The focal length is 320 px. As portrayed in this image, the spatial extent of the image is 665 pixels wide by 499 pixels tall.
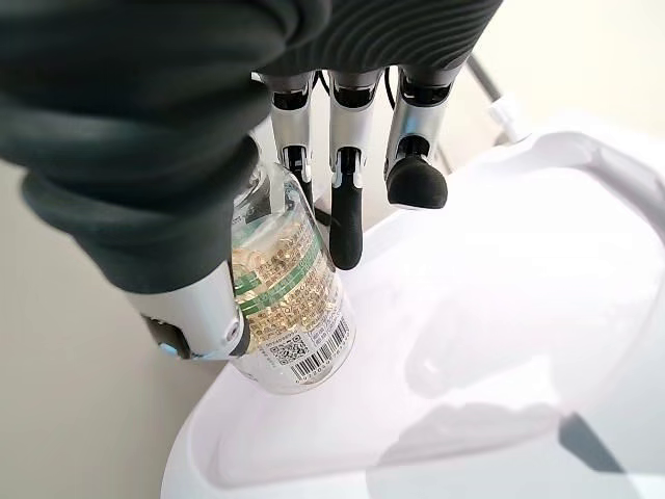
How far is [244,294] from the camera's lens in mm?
100

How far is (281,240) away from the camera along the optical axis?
3.94 inches
